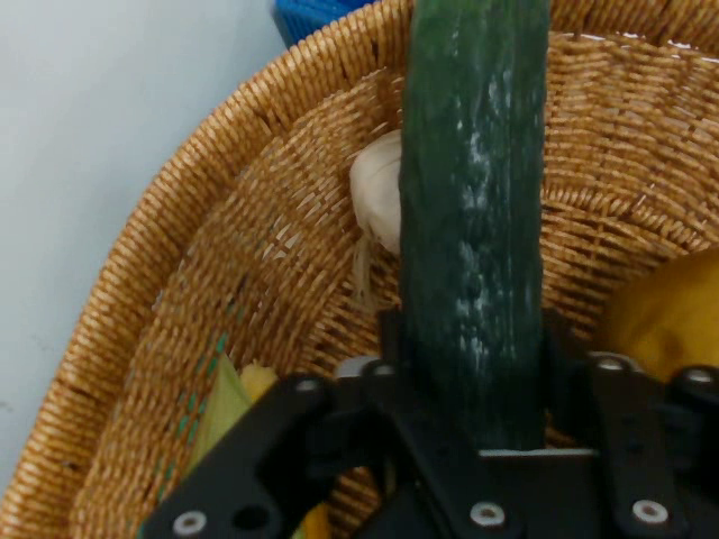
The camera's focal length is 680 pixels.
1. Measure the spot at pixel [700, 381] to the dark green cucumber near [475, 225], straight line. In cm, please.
approximately 5.7 centimetres
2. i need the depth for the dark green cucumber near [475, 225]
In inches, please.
approximately 6.3 inches
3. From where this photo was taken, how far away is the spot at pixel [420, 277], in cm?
approximately 16.7 centimetres
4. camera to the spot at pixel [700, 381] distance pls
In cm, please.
approximately 14.2 centimetres
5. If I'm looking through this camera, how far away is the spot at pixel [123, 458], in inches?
approximately 8.3 inches
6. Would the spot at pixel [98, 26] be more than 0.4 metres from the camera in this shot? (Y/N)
N
